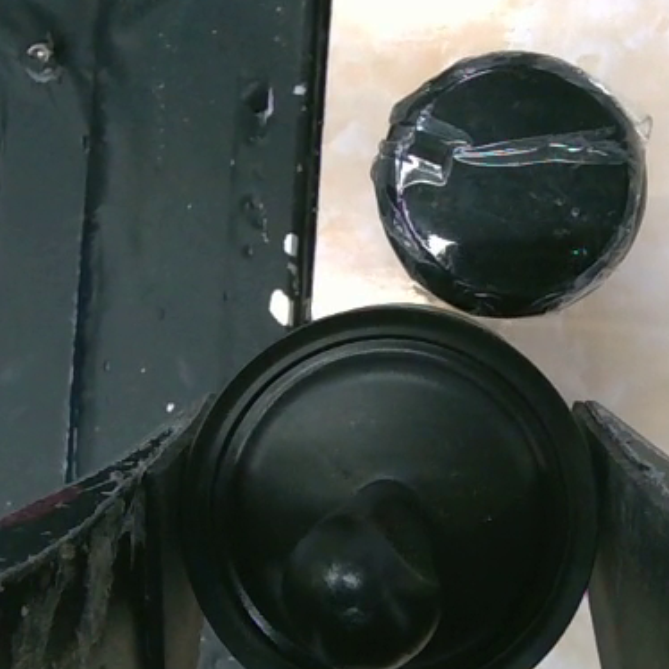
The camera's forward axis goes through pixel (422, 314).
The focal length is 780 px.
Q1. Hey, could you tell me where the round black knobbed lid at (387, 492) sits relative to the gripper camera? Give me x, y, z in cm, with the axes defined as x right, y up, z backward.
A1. -0.5, -2.4, -10.5

